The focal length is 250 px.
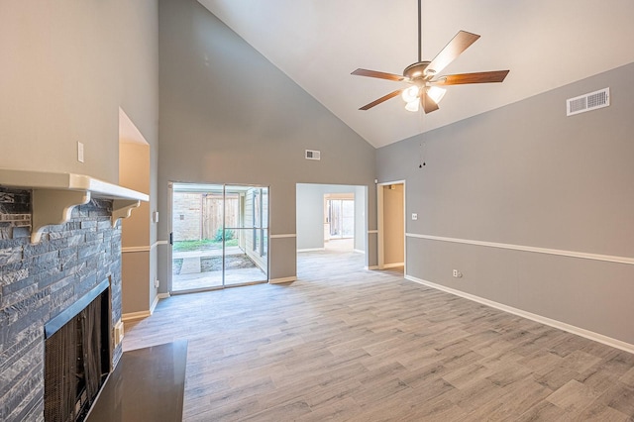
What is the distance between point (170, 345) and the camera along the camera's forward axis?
2.81 meters

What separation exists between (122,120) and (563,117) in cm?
520

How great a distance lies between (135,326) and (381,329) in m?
3.31

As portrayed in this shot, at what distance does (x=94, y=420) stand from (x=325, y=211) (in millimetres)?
9330

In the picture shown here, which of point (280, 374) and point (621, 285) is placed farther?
point (621, 285)

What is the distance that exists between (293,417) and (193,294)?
3.48 meters

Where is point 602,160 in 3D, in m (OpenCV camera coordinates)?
(3.32, -0.58, 2.91)

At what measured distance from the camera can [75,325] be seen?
1.73 meters

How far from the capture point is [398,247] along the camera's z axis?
22.6 feet

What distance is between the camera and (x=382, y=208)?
658 centimetres

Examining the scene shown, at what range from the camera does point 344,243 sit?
1105 centimetres

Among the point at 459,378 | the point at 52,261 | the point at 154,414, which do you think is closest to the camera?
the point at 52,261

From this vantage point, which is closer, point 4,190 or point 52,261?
point 4,190

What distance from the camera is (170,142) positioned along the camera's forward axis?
176 inches

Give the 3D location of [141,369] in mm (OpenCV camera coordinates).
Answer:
(-1649, 1482, 2352)

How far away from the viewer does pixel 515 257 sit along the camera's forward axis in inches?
147

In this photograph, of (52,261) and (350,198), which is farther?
(350,198)

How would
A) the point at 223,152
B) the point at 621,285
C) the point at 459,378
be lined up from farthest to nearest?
the point at 223,152, the point at 621,285, the point at 459,378

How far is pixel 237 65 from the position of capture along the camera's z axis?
16.3ft

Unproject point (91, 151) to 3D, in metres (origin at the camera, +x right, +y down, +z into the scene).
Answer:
(-1.57, -0.42, 1.75)

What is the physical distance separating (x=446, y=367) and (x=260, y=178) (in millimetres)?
4249

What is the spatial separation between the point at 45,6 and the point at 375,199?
6.08 metres

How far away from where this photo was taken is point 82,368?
5.90ft
